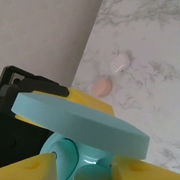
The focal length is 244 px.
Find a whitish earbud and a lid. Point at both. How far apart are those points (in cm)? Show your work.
Whitish earbud: pixel (121, 64), depth ≈ 62.3 cm
Lid: pixel (79, 121), depth ≈ 7.5 cm
Gap across the image ≈ 10.0 cm
Depth gap = 62.3 - 7.5 = 54.8 cm
Total distance = √(gap across the image² + depth gap²) = √(10.0² + 54.8²) = 55.7 cm
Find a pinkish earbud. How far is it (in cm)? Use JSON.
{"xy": [101, 86], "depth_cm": 63.6}
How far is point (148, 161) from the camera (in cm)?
48.4
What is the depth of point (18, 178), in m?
0.070
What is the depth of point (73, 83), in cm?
78.6
